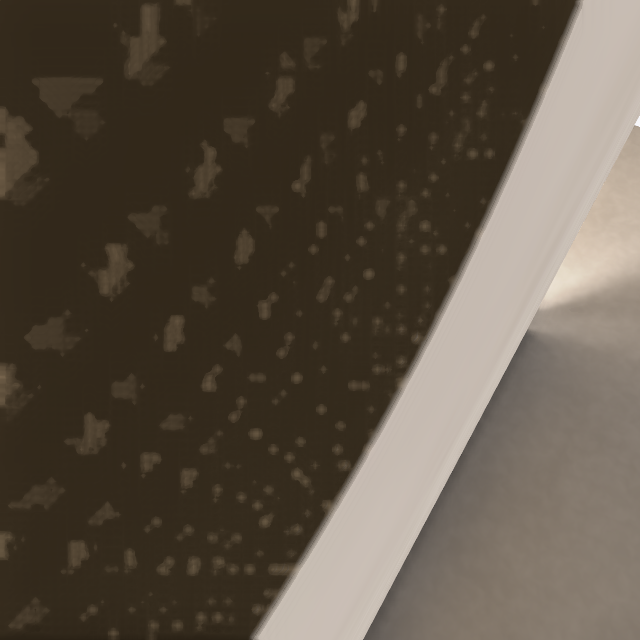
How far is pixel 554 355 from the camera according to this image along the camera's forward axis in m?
1.94

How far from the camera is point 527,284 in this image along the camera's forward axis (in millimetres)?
76

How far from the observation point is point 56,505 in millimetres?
130

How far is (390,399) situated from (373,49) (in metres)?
0.37

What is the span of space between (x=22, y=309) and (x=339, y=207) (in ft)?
0.41

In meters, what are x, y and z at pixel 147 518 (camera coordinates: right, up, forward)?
(-0.062, -0.071, 0.176)

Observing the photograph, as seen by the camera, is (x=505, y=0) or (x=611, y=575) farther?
(x=611, y=575)

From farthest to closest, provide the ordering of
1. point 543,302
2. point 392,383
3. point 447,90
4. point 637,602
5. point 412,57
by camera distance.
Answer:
point 543,302 > point 637,602 > point 392,383 > point 447,90 > point 412,57

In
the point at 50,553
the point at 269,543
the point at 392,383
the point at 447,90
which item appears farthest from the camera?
the point at 392,383

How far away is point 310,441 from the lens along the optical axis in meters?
0.31

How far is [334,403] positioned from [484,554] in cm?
161.8

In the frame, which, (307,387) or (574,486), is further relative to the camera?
(574,486)

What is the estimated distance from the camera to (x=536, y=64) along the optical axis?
375mm

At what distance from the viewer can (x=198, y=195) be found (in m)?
0.12

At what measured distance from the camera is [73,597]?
15.8cm

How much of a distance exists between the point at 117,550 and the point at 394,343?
0.27 meters

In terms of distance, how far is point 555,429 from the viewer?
1.81 meters

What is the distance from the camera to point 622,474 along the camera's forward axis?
1.71m

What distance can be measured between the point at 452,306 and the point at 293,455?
28.6 centimetres

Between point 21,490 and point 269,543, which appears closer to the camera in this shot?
point 21,490

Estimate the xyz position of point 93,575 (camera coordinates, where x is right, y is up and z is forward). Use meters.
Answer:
(-0.075, -0.085, 0.162)

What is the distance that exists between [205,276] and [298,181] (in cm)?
4.6

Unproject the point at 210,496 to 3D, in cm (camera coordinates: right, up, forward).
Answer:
(-4.8, -7.8, 21.5)
